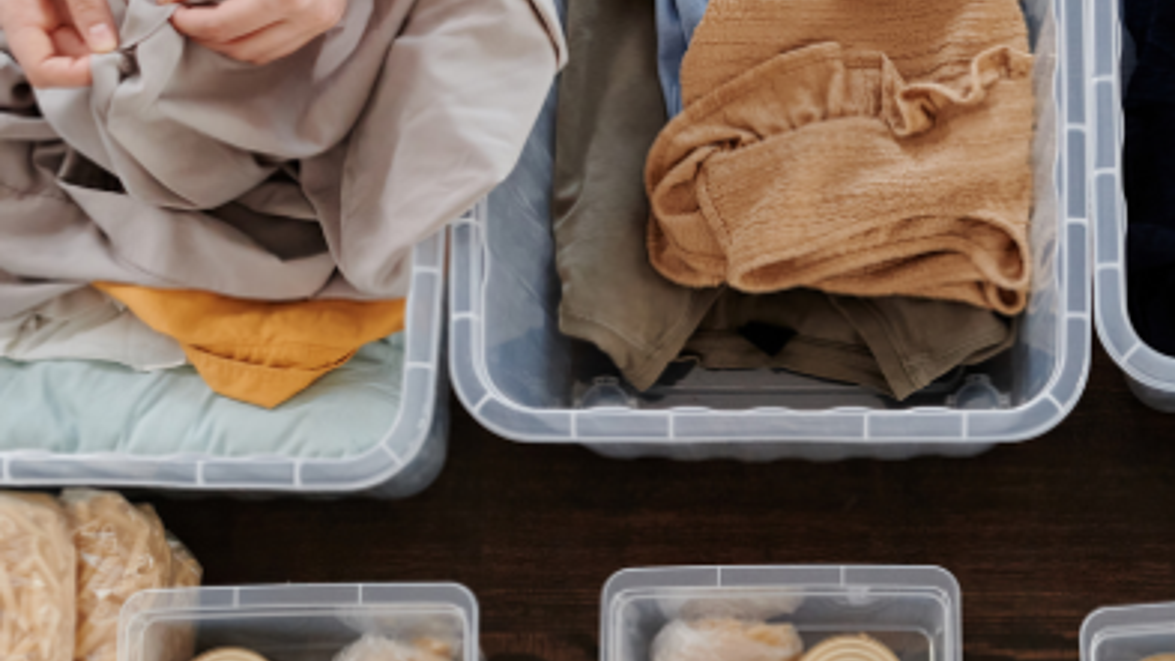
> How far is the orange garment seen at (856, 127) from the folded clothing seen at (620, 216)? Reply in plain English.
The distance from the orange garment seen at (856, 127) to the folded clothing seen at (620, 216) is 15.5 cm.
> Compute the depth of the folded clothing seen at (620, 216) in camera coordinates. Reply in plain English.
Relative to the camera, the folded clothing seen at (620, 216) sits at a depth of 131.1 cm.
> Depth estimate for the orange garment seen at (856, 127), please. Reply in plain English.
Along the camera's viewing axis, the orange garment seen at (856, 127) is 127.6 cm out.
